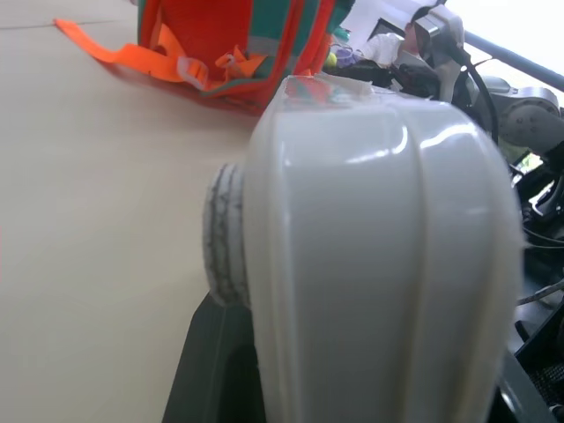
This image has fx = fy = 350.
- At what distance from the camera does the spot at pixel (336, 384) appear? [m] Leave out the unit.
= 0.055
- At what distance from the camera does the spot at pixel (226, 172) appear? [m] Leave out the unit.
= 0.062
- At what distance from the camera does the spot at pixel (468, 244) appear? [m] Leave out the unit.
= 0.053
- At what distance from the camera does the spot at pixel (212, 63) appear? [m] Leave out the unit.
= 0.312
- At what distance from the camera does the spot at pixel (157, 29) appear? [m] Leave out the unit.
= 0.307
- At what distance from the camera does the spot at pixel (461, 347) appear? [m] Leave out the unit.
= 0.057
